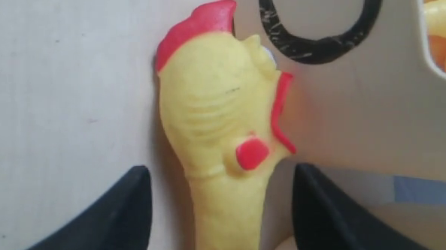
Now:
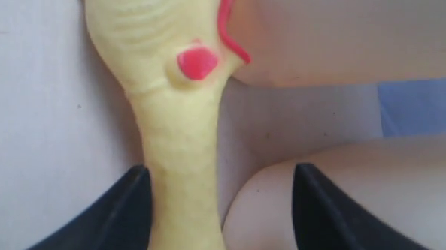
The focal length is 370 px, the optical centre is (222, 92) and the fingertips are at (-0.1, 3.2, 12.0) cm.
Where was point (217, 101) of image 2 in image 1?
[265, 188]
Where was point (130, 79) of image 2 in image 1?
[192, 164]
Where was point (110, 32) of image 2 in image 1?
[181, 124]
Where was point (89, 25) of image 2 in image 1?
[162, 113]
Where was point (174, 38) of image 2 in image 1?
[233, 131]
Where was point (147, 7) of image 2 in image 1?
[216, 107]
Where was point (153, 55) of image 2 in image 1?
[215, 145]
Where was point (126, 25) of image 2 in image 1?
[196, 120]
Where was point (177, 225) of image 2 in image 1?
out of view
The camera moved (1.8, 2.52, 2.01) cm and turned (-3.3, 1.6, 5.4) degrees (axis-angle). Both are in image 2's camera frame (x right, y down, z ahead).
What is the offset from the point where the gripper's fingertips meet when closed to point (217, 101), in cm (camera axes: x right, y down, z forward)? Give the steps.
Same point in image 1: (265, 188)
Lens distortion: small
Without the rotation = (265, 188) rotated by (3.3, -1.6, -5.4) degrees = (262, 161)
Disparity in y = 161 - 101 = 60 px
Pixels from centre = 161 - 92 = 69 px
Depth = (focal length * move down - pixels from centre * move ahead) / disparity = (370 * 2.52 - 69 * 2.01) / 60 = (932.4 - 138.69) / 60 = 793.71 / 60 = 13.2 cm
Right of the camera = (x - centre x) * depth / focal length = (217 - 222) * 13.2 / 370 = -0.2 cm
Down from the camera = (y - centre y) * depth / focal length = (101 - 92) * 13.2 / 370 = 0.3 cm
From the fingertips = (right, down, depth) - fingertips = (-0.2, 0.3, 13.2) - (-0.1, 3.2, 12.0) = (-0.1, -2.9, 1.2) cm
Is that point where the fingertips would close? no
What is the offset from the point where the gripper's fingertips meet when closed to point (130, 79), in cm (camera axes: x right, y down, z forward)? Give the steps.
Same point in image 1: (192, 164)
Lens distortion: small
Without the rotation = (192, 164) rotated by (3.3, -1.6, -5.4) degrees = (188, 145)
Disparity in y = 145 - 79 = 66 px
Pixels from centre = 145 - 92 = 53 px
Depth = (focal length * move down - pixels from centre * move ahead) / disparity = (370 * 2.52 - 53 * 2.01) / 66 = (932.4 - 106.53) / 66 = 825.87 / 66 = 12.5 cm
Right of the camera = (x - centre x) * depth / focal length = (130 - 222) * 12.5 / 370 = -3.1 cm
Down from the camera = (y - centre y) * depth / focal length = (79 - 92) * 12.5 / 370 = -0.4 cm
From the fingertips = (right, down, depth) - fingertips = (-3.1, -0.4, 12.5) - (-0.1, 3.2, 12.0) = (-3.0, -3.6, 0.5) cm
Is that point where the fingertips would close? no
